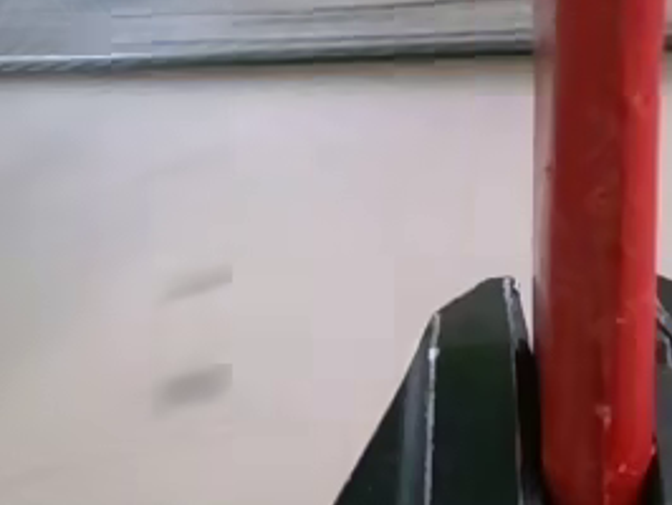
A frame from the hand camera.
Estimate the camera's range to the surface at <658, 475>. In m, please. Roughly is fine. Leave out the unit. 0.06
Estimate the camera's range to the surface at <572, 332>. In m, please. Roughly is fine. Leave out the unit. 0.06
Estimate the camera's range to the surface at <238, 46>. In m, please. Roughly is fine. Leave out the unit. 0.27
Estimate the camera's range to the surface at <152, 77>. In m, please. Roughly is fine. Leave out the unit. 0.29
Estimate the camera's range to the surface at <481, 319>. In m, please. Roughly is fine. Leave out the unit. 0.08
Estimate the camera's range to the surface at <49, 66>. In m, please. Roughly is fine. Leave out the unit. 0.32
